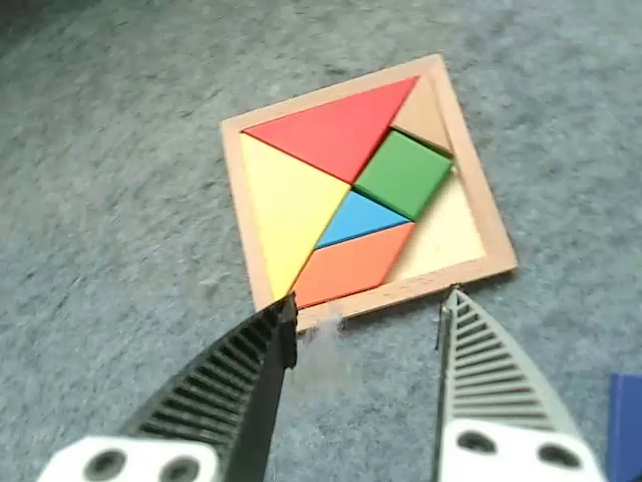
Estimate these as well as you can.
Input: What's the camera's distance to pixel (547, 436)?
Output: around 7.6 cm
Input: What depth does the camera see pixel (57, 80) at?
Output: around 28.2 cm
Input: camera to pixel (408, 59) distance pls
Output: around 24.6 cm
